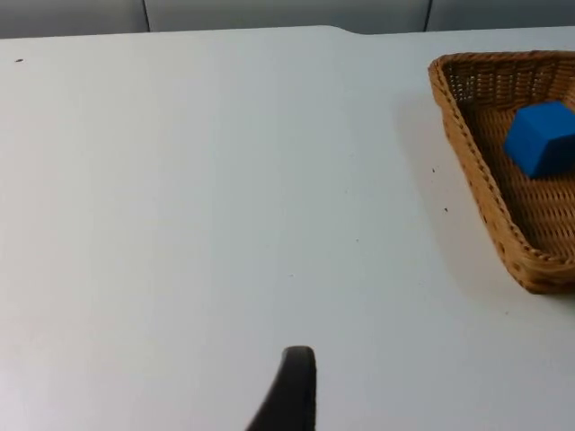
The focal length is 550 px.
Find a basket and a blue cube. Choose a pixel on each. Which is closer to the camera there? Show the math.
Basket: at (480, 89), depth ≈ 61.3 cm
Blue cube: at (540, 144), depth ≈ 52.7 cm
Comparison: 52.7 < 61.3
Closer to the camera: blue cube
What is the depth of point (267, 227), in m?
0.519
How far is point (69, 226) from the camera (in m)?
0.520
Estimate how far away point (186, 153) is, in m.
0.589
